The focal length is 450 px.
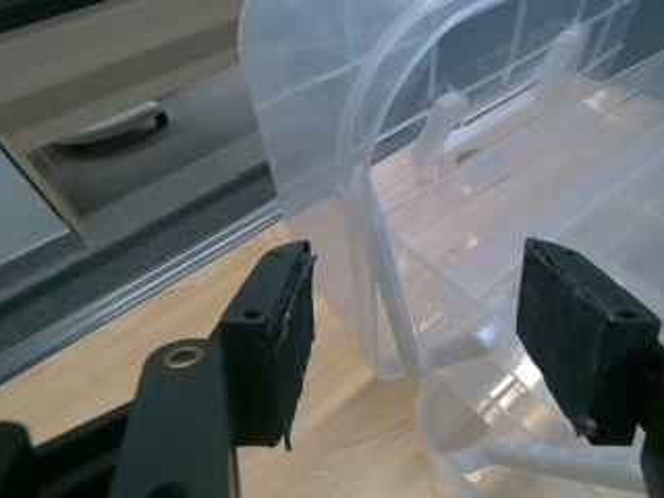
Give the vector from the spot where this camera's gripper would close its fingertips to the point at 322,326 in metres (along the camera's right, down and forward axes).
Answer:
(-0.027, 0.061, 0.285)

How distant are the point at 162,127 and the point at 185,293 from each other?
159.1 centimetres

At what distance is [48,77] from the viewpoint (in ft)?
3.92

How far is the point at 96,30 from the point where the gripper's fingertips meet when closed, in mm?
1356

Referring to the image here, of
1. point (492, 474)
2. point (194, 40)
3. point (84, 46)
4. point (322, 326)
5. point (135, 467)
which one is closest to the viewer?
point (135, 467)

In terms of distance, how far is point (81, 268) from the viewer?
1.39 metres

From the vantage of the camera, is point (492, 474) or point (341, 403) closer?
point (492, 474)

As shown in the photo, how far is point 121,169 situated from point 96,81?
48.2cm

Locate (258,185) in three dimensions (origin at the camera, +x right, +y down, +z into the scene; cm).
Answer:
(-24.4, -21.4, 155.0)

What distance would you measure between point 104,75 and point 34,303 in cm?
66.5

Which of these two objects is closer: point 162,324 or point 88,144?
point 162,324

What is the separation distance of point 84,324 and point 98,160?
2.502 ft

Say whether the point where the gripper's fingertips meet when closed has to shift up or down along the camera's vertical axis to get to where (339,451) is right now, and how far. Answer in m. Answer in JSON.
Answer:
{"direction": "down", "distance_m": 0.137}

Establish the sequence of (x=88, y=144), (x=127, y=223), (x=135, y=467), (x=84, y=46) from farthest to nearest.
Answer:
(x=88, y=144) → (x=127, y=223) → (x=84, y=46) → (x=135, y=467)

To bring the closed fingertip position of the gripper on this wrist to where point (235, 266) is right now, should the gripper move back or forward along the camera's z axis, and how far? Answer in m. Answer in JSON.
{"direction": "forward", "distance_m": 0.353}

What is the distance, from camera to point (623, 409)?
0.07 m

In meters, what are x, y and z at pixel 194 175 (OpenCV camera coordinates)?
(-0.472, -0.255, 1.601)

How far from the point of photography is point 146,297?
1.29m

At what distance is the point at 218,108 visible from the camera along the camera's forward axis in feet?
6.24

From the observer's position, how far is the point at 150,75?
131.7cm

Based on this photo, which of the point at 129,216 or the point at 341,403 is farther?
the point at 129,216

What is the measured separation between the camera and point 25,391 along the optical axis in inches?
16.01

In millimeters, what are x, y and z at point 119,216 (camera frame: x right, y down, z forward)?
(-675, -103, 1497)

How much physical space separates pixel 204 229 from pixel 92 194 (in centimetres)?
46.8

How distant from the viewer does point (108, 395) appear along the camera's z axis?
38.8cm

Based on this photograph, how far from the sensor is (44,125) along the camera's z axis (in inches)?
49.21

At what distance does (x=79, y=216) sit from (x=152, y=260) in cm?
33.4
